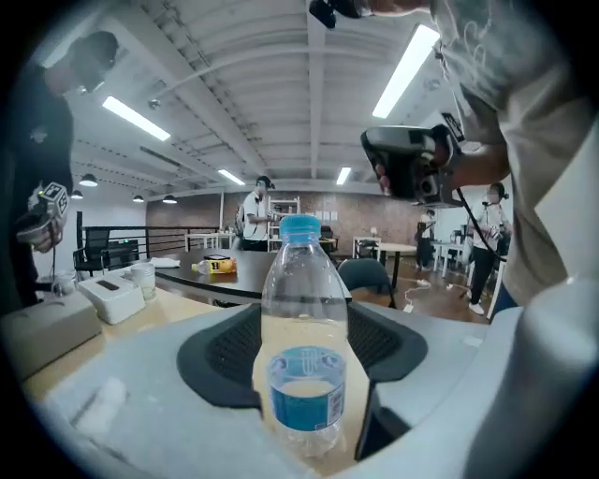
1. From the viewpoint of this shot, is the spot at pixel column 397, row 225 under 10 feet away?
no
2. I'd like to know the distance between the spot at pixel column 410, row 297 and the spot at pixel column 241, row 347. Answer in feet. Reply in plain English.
The 3D distance between the spot at pixel column 410, row 297 and the spot at pixel column 241, row 347 comes to 9.1 feet.
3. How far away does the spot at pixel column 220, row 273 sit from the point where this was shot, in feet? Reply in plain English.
Relative to the camera, the spot at pixel column 220, row 273 sits at a depth of 2.0 feet.
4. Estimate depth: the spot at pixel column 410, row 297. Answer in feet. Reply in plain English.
Seen from the camera, the spot at pixel column 410, row 297 lies at a depth of 6.2 feet.
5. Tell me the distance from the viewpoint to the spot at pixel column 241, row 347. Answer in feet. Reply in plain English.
The spot at pixel column 241, row 347 appears at a camera distance of 0.2 feet.
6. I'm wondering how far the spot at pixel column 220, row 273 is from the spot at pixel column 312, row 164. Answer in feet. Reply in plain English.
The real-world distance between the spot at pixel column 312, row 164 and the spot at pixel column 220, row 273 is approximately 11.7 feet.
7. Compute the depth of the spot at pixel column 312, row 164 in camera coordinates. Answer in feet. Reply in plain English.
The distance from the camera to the spot at pixel column 312, row 164 comes out to 11.3 feet.
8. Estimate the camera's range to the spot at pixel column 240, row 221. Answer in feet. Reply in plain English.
The spot at pixel column 240, row 221 has a depth from the camera of 6.0 feet.
